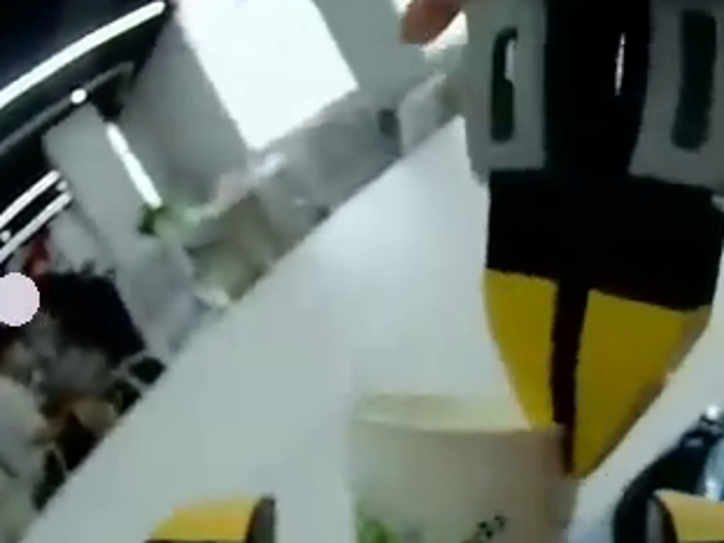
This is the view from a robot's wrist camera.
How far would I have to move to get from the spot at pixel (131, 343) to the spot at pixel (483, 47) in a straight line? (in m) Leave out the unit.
2.4
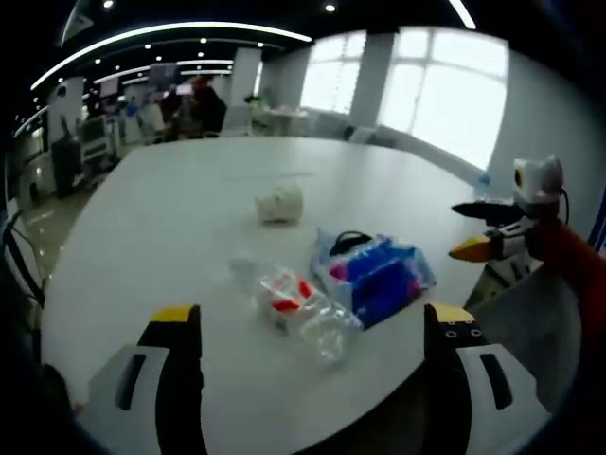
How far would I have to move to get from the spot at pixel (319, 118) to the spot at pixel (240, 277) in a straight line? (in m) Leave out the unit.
2.7
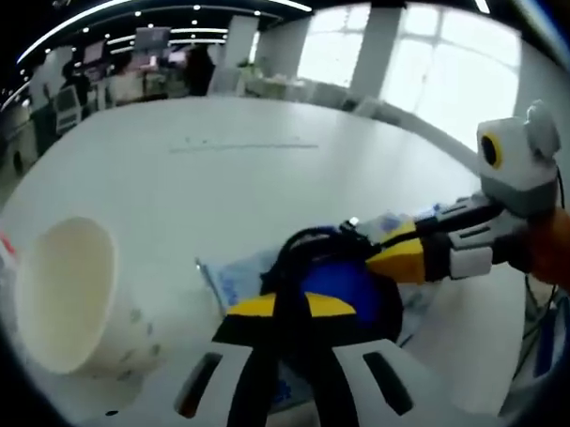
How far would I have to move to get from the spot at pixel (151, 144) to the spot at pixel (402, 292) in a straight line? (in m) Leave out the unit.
0.4
